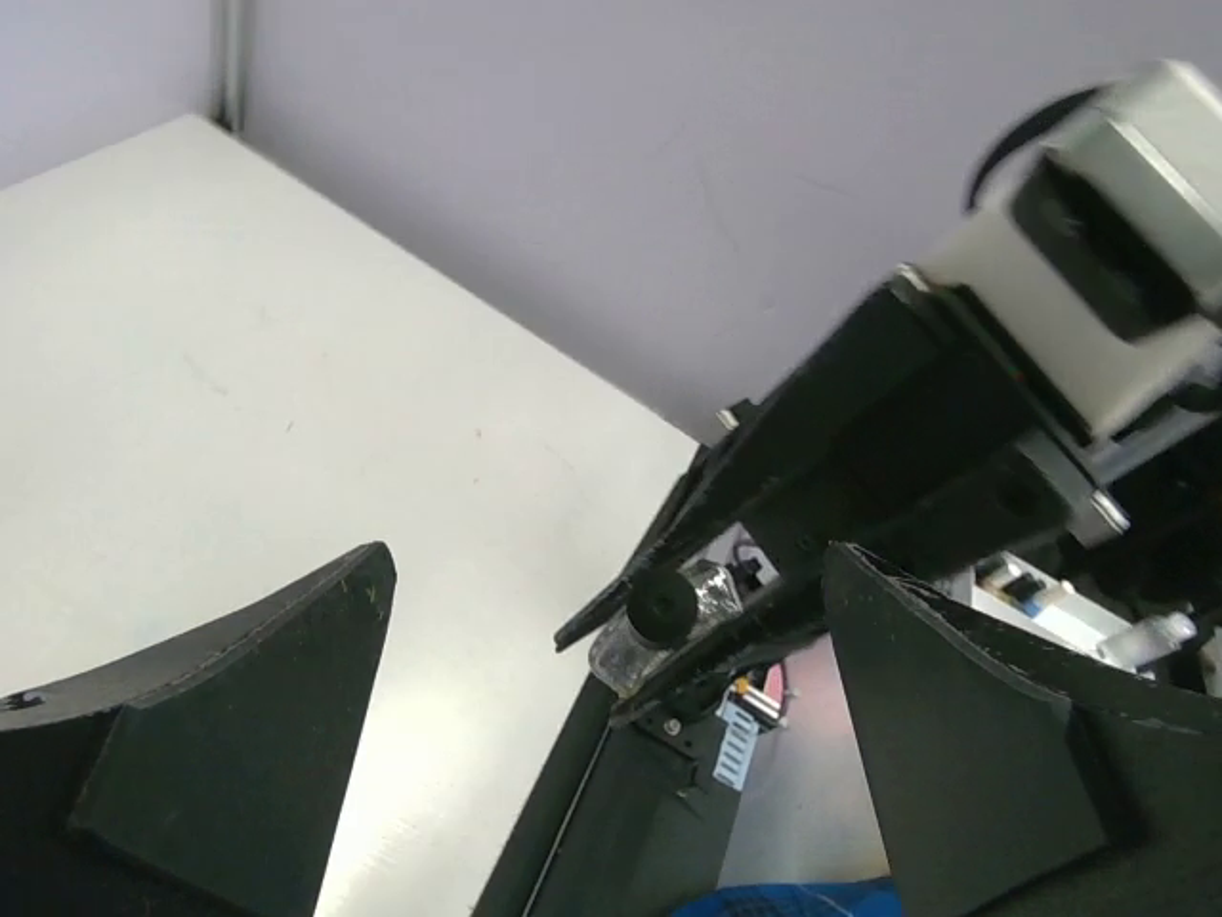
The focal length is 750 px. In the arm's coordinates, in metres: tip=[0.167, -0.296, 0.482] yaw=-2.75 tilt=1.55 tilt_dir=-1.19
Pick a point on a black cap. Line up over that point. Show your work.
Black cap: pixel (663, 610)
Where the gripper would land: (332, 895)
Offset right in the image ≈ 0.014 m
Offset up in the image ≈ -0.008 m (measured parallel to the ground, though from here the point appears above the landing spot)
Image right, in the arm's axes = (cos(yaw), sin(yaw)) = (cos(-2.75), sin(-2.75)) = (-0.924, -0.382)
Image up, in the arm's axes = (-sin(yaw), cos(yaw)) = (0.382, -0.924)
Move = offset right × image right + offset up × image up = 0.014 × (-0.924, -0.382) + (-0.008) × (0.382, -0.924) = (-0.016, 0.002) m
Goal = tip + move = (0.167, -0.296) + (-0.016, 0.002) = (0.151, -0.294) m
Distance to move = √((-0.016)² + 0.002²) = 0.016 m
Already lined up (within 0.02 m)? 0.016 < 0.02, so yes
